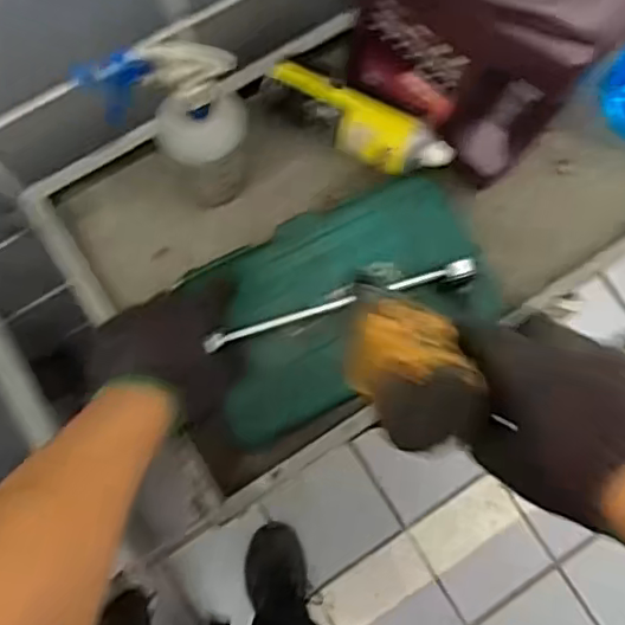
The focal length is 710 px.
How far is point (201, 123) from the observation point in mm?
577

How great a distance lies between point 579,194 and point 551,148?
6.8cm

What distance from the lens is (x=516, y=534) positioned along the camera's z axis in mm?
1314

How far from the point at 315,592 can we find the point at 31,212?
89.1 cm

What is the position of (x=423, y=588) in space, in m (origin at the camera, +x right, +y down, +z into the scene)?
(0.205, 0.511, 1.322)

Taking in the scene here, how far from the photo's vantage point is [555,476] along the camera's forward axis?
39.0cm

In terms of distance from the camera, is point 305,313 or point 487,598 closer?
point 305,313

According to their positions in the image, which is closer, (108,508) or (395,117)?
(108,508)

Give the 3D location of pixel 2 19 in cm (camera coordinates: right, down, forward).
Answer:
(-22.8, -21.6, 51.6)

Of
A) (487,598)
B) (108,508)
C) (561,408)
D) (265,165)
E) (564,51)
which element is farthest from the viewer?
(487,598)

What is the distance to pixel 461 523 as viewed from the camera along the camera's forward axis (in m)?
1.326

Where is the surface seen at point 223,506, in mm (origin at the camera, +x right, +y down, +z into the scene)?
(-80, 172, 632)

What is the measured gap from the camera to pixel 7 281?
99.8 cm

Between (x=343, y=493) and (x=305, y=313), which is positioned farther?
(x=343, y=493)

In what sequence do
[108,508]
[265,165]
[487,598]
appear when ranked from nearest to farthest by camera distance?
1. [108,508]
2. [265,165]
3. [487,598]

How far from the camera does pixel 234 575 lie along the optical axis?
1.280 m

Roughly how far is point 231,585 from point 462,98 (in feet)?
3.207

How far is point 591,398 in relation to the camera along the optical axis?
15.05 inches

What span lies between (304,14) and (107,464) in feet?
1.983

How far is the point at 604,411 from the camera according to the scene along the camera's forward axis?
1.238 ft

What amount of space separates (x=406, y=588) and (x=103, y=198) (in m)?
0.957

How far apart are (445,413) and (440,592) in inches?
40.93

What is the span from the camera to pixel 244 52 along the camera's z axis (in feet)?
2.699
